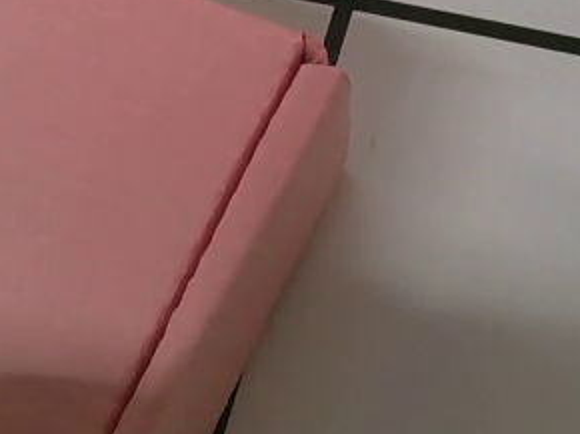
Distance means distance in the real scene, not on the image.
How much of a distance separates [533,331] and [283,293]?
0.04 metres

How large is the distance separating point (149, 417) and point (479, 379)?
6.2 centimetres

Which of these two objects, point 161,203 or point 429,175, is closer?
point 161,203

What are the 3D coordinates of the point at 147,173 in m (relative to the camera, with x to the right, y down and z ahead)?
(-0.019, -0.006, 0.109)

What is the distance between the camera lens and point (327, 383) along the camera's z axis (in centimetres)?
14.0

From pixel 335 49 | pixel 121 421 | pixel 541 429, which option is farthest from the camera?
pixel 335 49

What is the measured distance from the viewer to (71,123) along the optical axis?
11.2 centimetres

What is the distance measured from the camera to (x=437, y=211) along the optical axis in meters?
0.15

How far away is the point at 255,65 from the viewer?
11.3 cm

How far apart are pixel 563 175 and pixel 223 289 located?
0.07 meters

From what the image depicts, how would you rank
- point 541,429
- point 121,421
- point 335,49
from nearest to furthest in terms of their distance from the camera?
point 121,421, point 541,429, point 335,49

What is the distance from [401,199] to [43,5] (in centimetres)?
7.1

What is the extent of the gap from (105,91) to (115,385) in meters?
0.04

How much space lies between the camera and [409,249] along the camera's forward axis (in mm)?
146

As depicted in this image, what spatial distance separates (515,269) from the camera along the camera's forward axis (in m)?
0.14

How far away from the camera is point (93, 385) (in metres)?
0.10

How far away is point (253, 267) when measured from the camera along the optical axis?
11.3cm

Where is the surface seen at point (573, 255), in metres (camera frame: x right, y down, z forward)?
(0.051, 0.007, 0.141)

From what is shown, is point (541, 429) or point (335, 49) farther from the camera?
point (335, 49)

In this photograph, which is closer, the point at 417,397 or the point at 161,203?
the point at 161,203

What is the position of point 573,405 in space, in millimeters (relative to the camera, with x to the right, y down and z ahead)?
(48, 32, 134)

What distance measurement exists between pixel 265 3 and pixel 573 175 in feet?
0.24

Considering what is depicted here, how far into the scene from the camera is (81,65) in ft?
0.38
